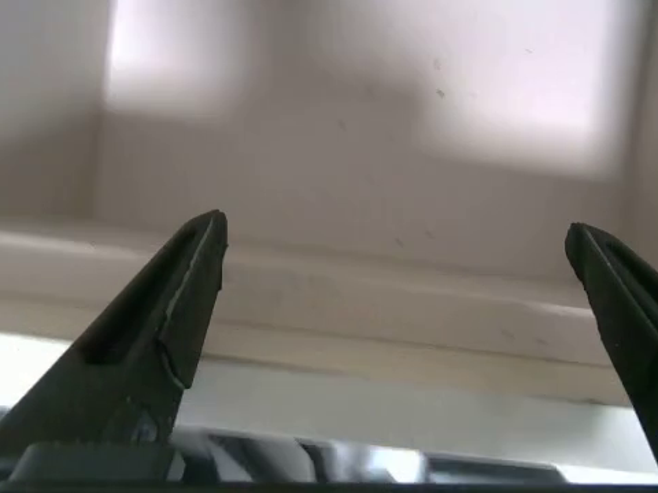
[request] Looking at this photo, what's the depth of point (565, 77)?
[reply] roughly 27.0 cm
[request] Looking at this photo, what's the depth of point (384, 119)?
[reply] roughly 27.8 cm
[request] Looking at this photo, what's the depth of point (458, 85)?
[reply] roughly 27.4 cm
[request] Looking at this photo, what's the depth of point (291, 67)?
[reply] roughly 27.8 cm
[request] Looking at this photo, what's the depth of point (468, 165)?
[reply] roughly 27.7 cm
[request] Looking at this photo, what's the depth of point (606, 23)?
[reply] roughly 26.6 cm
